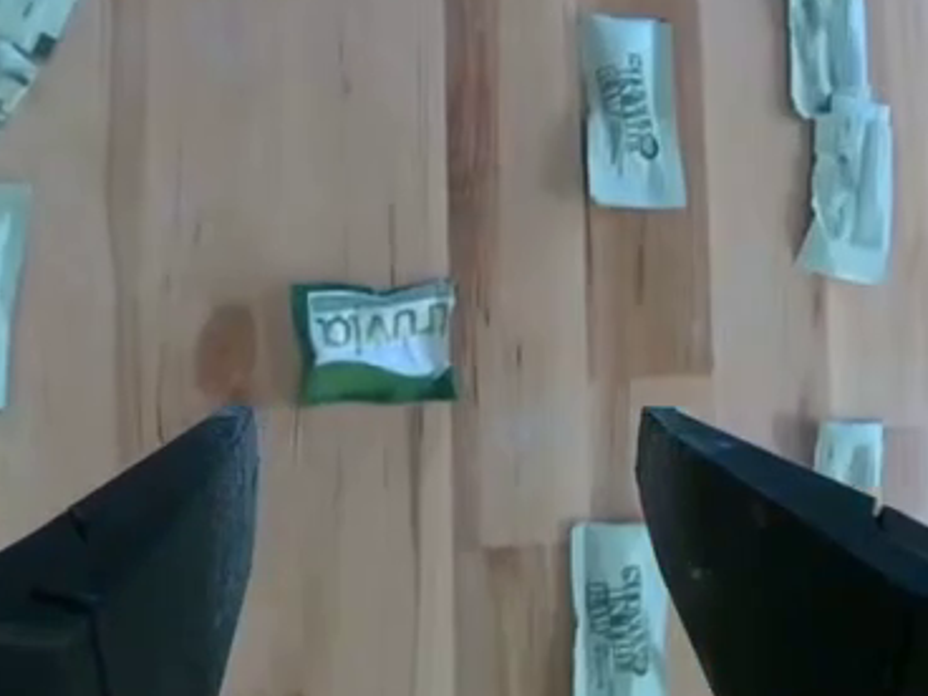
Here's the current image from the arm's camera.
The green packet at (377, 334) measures 0.04 m across.
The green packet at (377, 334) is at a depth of 0.23 m.
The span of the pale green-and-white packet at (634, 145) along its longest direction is 0.06 m.
